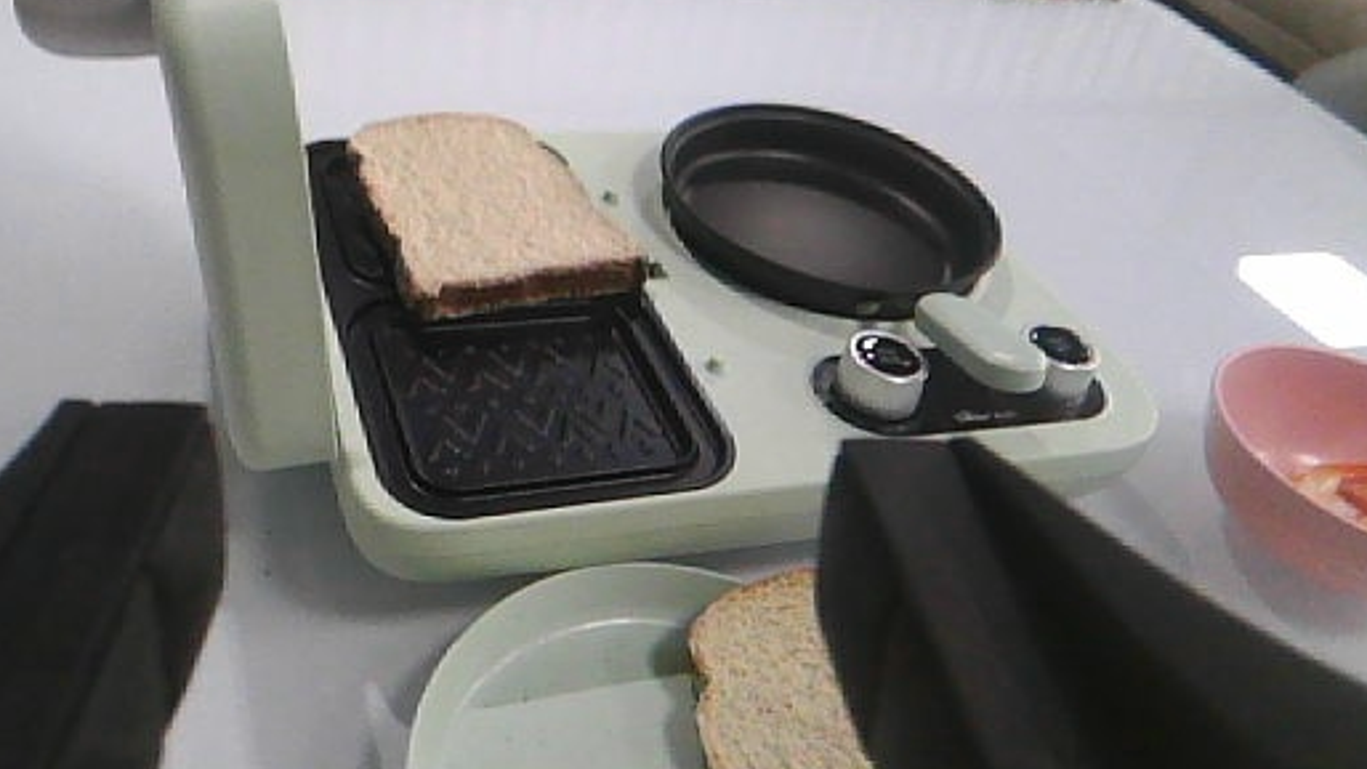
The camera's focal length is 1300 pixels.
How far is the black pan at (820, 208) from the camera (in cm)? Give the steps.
True size ≈ 15.8 cm
Edge pixels: (664, 171), (997, 255)
Apparent size = sqrt((997 - 664)^2 + (255 - 171)^2) = 343 px
Distance = focal length * true size / apparent size = 1300 * 15.8 / 343 = 59.9 cm
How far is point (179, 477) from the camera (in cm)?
9.7
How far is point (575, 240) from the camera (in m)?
0.56
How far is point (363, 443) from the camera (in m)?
0.46
